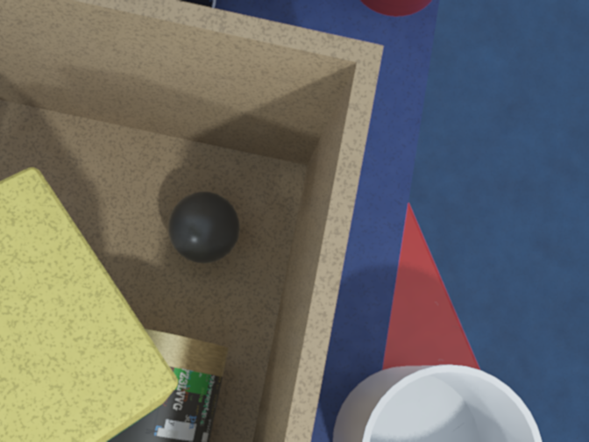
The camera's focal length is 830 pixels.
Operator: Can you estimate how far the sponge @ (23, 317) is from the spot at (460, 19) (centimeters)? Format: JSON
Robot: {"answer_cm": 118.2}
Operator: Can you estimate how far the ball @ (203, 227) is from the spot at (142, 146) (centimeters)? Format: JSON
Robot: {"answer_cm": 7.7}
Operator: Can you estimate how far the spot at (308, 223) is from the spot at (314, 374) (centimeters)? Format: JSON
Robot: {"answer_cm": 10.9}
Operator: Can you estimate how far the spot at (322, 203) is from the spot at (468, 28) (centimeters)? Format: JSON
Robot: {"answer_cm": 110.7}
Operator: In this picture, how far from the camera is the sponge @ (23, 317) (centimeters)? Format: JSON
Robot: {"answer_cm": 31.5}
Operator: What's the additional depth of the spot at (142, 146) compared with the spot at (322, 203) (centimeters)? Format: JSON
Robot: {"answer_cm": 13.8}
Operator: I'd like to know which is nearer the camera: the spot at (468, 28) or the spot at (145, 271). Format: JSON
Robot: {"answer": "spot at (145, 271)"}
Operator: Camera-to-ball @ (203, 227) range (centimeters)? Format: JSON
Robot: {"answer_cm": 43.8}
